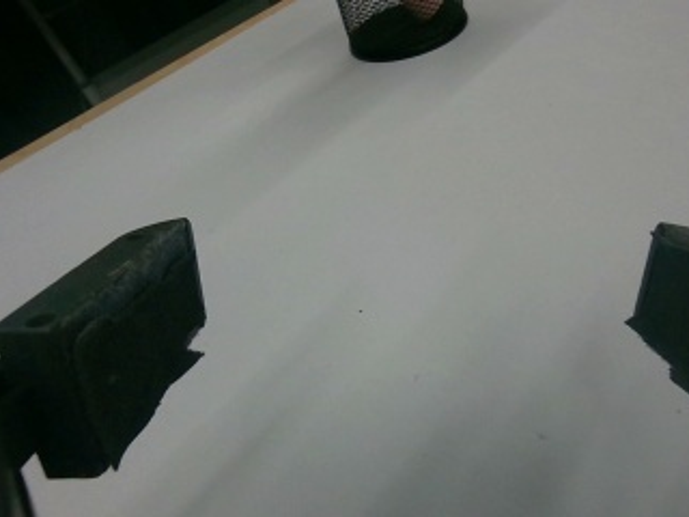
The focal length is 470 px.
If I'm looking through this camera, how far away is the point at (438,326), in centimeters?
Depth: 15.0 cm.
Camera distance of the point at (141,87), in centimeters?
The camera is 44.9 cm from the point at (141,87).
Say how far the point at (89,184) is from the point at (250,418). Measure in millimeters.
roughly 226 mm
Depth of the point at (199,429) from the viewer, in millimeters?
Somewhere near 152 mm.
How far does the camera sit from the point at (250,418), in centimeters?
Around 14.8 cm.
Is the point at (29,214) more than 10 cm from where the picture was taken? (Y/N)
Y
